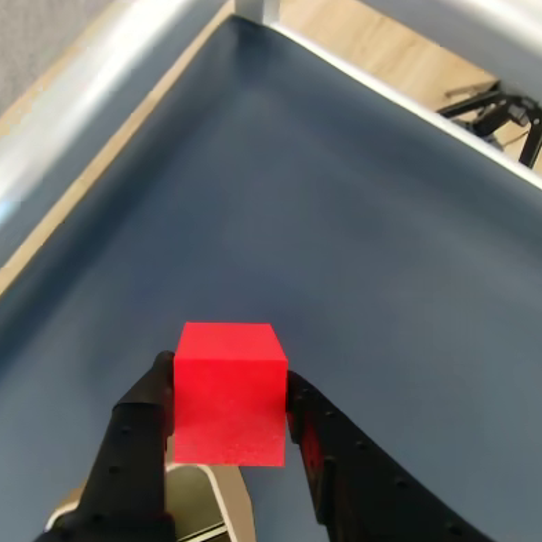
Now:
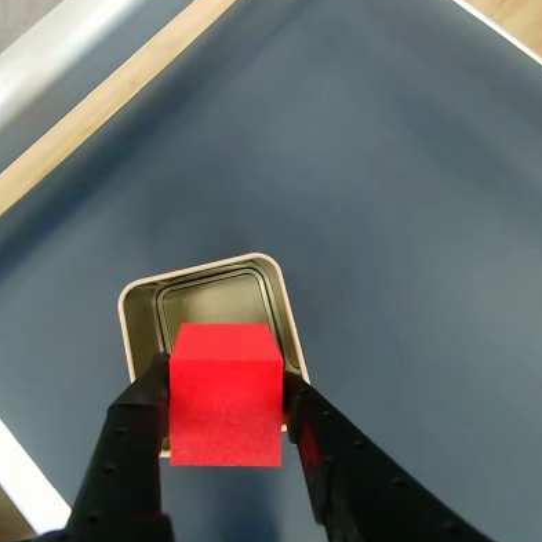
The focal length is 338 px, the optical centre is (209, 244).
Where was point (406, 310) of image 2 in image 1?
[371, 407]
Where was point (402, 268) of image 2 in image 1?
[361, 367]
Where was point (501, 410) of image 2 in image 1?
[475, 486]
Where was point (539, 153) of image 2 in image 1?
[483, 236]
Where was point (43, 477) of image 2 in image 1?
out of view
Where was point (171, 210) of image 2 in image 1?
[129, 341]
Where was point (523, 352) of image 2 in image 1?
[490, 430]
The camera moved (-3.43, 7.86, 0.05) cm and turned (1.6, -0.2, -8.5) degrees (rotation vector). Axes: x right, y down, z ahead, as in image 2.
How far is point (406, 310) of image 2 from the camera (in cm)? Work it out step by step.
Same point in image 1: (371, 407)
Lens distortion: small
Corrected for the turn = (371, 407) rotated by (-1.6, 0.2, 8.5) degrees = (348, 442)
Shift in y = 442 - 310 = 132 px
Pixels from centre = 442 - 244 = 198 px
Depth = (focal length * move down - pixels from centre * move ahead) / shift = (338 * 7.86 - 198 * 0.05) / 132 = (2656.68 - 9.9) / 132 = 2646.78 / 132 = 20.1 cm
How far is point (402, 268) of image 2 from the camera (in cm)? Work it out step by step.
Same point in image 1: (361, 367)
Lens distortion: small
Corrected for the turn = (361, 367) rotated by (-1.6, 0.2, 8.5) degrees = (343, 400)
Shift in y = 400 - 268 = 132 px
Pixels from centre = 400 - 244 = 156 px
Depth = (focal length * move down - pixels from centre * move ahead) / shift = (338 * 7.86 - 156 * 0.05) / 132 = (2656.68 - 7.8) / 132 = 2648.88 / 132 = 20.1 cm
